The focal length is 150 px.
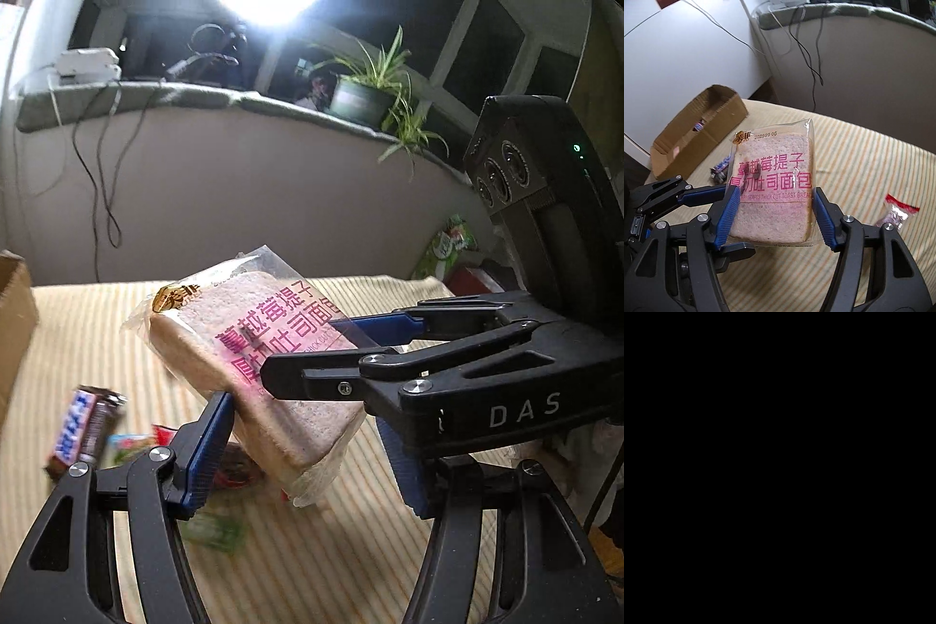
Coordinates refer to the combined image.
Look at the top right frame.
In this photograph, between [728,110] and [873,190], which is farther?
[728,110]

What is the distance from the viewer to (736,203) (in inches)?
4.28

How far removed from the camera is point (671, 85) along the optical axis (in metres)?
0.321

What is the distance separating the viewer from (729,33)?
0.386 meters

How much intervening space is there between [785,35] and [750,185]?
1.851ft

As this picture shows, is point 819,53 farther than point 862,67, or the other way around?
point 819,53

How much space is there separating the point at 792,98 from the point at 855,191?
63.5cm

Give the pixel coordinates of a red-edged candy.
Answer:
[898, 211]

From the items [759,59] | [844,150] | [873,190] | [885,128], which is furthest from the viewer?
[759,59]

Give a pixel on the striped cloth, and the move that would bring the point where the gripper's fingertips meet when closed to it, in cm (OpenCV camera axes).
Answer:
[857,156], offset (12.2, -3.1, 7.4)

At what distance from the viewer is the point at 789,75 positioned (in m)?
0.597

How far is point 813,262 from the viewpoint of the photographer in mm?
147

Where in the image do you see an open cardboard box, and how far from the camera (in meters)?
[694, 139], 0.244 meters

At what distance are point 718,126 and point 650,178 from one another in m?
0.304

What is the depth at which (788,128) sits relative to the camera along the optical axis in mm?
125

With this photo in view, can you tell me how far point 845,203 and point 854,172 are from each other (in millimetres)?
47

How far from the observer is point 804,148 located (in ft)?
0.366

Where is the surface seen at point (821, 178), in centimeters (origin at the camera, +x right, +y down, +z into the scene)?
(6.0, 3.2, 20.5)

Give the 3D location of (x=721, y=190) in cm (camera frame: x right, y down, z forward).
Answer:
(-5.4, 3.2, 12.6)

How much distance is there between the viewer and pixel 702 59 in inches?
14.45
